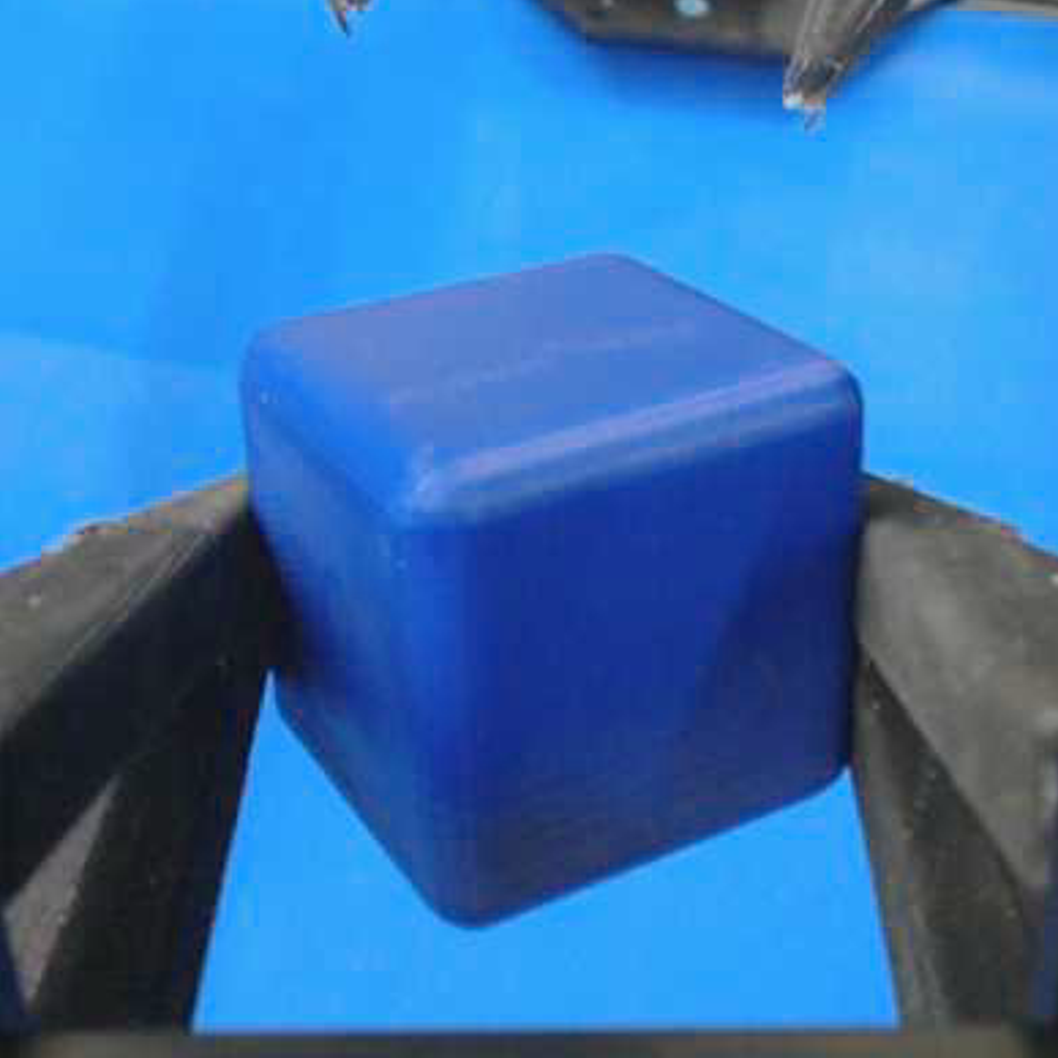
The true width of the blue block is 4.5cm.
